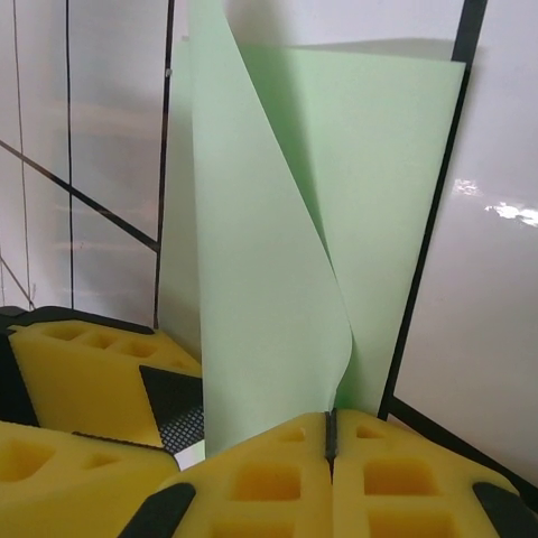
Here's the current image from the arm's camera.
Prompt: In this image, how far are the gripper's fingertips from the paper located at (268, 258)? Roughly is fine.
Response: Estimated at 4 centimeters.

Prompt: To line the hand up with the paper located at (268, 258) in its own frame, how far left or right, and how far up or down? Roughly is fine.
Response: Shift 1 centimeter to the left and 3 centimeters up.

